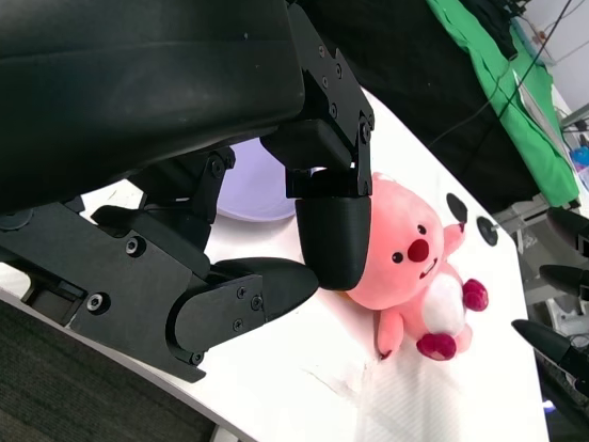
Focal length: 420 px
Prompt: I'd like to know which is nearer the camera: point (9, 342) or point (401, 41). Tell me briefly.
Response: Going with point (9, 342).

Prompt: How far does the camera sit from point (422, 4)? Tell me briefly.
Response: Depth: 0.902 m.

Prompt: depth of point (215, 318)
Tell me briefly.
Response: 0.110 m from the camera.

